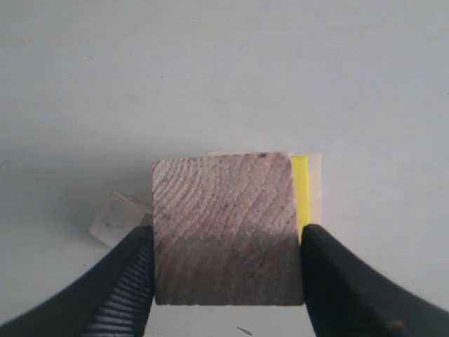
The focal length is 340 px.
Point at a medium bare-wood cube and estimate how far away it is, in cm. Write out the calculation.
Pixel: (226, 247)
Edges: (226, 155), (229, 304)
Size in the image = √((229 − 226)² + (304 − 155)²) = 149 px
True size ≈ 4.5 cm
Distance from the camera = focal length × true size / size in the image = 340 × 4.5 / 149 = 10.3 cm
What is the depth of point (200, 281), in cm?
8.2
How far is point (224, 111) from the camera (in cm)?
33.6
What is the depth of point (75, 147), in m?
0.367
